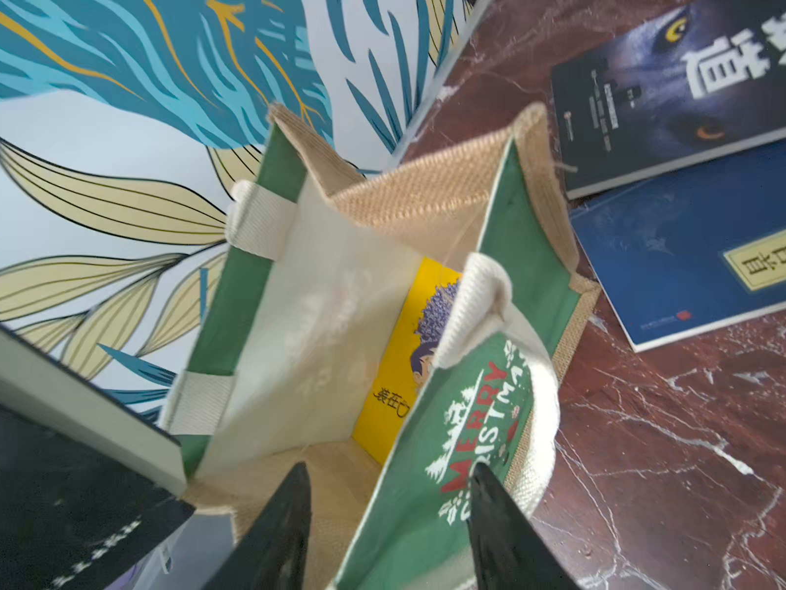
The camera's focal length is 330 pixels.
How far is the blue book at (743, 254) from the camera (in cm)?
23.7
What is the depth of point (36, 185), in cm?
28.8
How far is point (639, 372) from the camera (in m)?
0.267
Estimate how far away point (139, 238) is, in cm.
35.8
